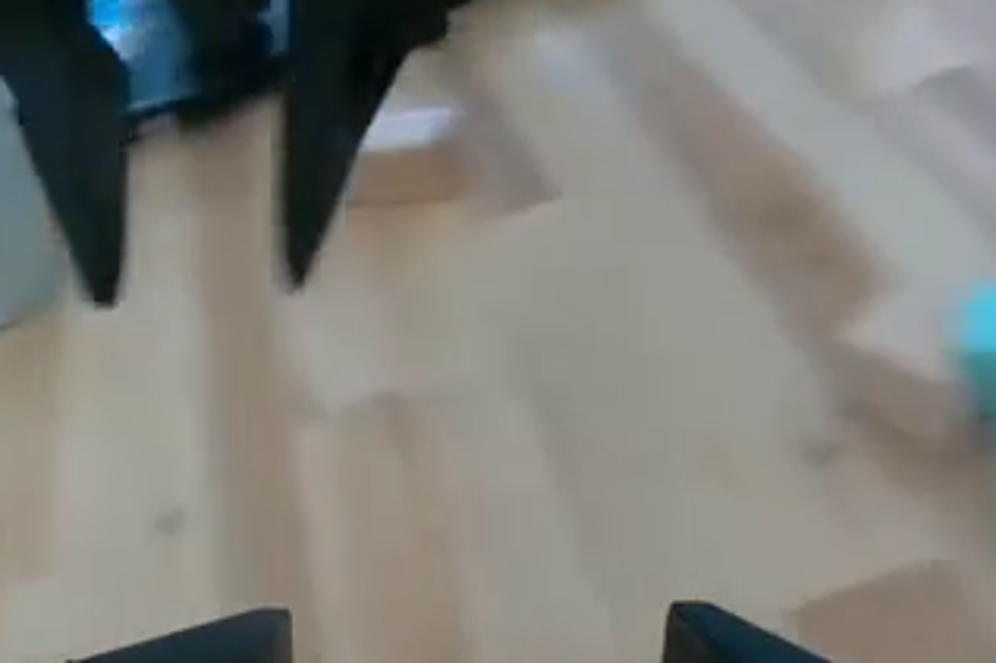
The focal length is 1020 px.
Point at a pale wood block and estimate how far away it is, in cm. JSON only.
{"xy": [410, 161], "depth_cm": 46.7}
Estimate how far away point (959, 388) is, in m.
0.293
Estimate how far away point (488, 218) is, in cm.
44.9
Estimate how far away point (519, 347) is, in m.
0.389
